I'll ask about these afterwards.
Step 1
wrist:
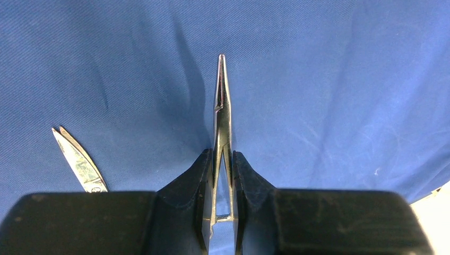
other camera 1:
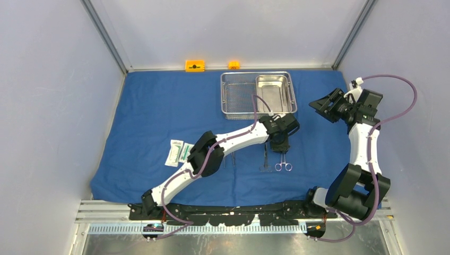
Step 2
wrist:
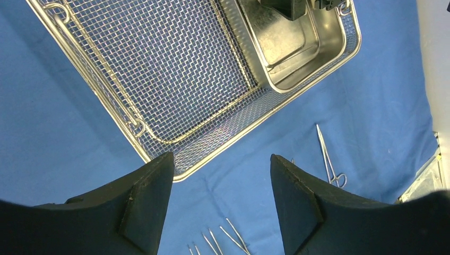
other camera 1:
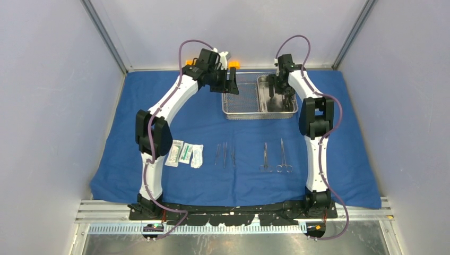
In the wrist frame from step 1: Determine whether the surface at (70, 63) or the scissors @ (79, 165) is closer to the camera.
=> The surface at (70, 63).
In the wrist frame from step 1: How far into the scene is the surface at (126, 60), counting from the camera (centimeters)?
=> 10.0 cm.
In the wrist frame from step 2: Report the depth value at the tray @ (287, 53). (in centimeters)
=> 36.2 cm.
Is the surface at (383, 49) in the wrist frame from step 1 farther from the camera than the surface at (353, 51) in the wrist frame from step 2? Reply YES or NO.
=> NO.
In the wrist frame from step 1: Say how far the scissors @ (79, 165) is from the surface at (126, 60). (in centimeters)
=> 6.2 cm.
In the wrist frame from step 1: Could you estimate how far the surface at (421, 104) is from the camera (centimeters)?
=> 21.3 cm.
